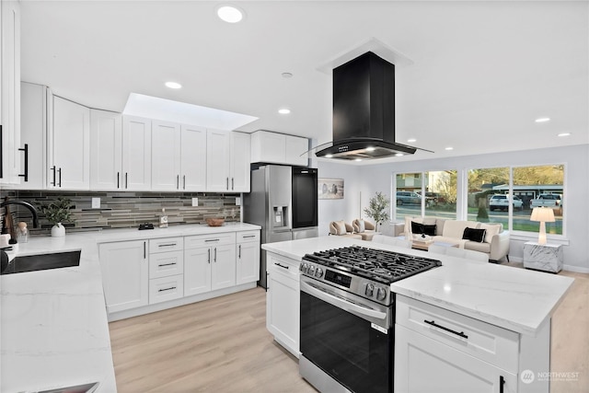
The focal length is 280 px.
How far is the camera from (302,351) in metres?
2.12

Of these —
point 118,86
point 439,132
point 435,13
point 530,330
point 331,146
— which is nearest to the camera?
point 530,330

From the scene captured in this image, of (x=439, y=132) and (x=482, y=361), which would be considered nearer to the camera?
(x=482, y=361)

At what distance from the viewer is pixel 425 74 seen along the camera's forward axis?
7.36ft

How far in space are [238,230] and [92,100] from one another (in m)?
2.19

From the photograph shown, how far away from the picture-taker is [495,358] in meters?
1.17

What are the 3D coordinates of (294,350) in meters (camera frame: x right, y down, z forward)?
(0.00, 1.24, 2.24)

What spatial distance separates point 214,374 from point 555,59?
3426 mm

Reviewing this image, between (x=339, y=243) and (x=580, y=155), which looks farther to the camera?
(x=580, y=155)

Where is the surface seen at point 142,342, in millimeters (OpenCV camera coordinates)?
(-1429, 1373, 2600)

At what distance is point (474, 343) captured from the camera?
123cm

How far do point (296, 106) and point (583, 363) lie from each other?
11.4ft

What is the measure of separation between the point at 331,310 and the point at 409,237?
16.2ft

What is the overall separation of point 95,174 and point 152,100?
3.78 ft

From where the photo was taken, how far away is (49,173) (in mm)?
2639

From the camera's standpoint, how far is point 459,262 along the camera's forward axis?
2072mm

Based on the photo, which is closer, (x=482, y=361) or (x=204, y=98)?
(x=482, y=361)

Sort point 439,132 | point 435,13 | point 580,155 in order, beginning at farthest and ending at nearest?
point 580,155 > point 439,132 > point 435,13

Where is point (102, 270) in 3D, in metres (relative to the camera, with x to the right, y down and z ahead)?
(-1.99, 0.76, 2.88)

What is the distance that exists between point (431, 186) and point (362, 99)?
20.7 feet

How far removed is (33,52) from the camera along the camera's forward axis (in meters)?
1.91

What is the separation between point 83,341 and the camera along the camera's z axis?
0.84 meters

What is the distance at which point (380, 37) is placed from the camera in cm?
172
